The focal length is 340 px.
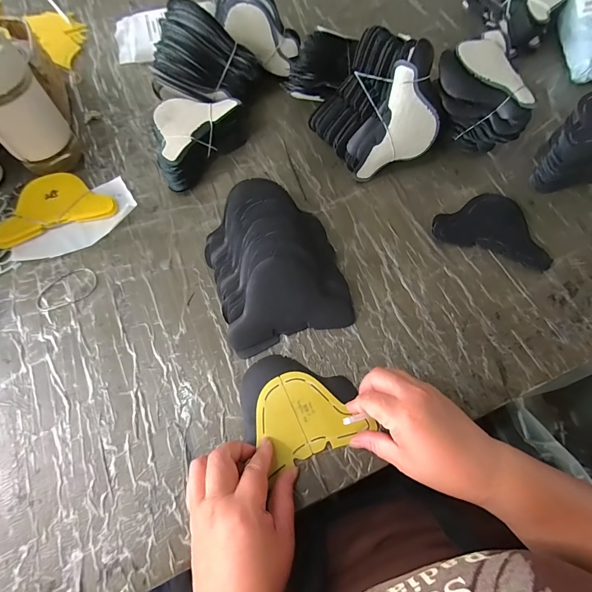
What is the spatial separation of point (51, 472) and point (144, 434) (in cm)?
9.2

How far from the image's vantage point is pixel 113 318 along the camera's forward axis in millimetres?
390

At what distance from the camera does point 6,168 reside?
468 mm

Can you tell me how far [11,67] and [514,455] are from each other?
625 mm

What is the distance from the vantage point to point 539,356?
1.198 ft

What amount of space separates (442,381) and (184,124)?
445 mm

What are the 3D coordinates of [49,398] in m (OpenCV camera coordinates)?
(-0.260, 0.108, 0.355)

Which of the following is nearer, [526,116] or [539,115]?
[526,116]

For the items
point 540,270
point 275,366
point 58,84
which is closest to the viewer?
point 275,366

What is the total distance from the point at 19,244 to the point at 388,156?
1.573 ft

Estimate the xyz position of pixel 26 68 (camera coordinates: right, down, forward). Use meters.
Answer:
(-0.303, -0.256, 0.378)

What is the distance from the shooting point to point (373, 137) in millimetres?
423

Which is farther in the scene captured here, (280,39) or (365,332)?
(280,39)

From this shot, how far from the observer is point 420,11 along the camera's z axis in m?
0.586

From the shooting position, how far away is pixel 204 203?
0.451m

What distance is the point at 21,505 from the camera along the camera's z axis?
31.7 cm

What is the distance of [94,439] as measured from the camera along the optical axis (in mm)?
339

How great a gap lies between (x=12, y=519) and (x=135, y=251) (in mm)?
292

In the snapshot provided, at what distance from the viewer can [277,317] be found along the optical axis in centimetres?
37.5

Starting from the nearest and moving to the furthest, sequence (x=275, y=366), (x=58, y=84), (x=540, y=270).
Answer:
(x=275, y=366)
(x=540, y=270)
(x=58, y=84)

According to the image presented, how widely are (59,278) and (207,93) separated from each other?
0.311 meters

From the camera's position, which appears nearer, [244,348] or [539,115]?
[244,348]

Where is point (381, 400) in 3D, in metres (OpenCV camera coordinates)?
(0.075, 0.092, 0.294)
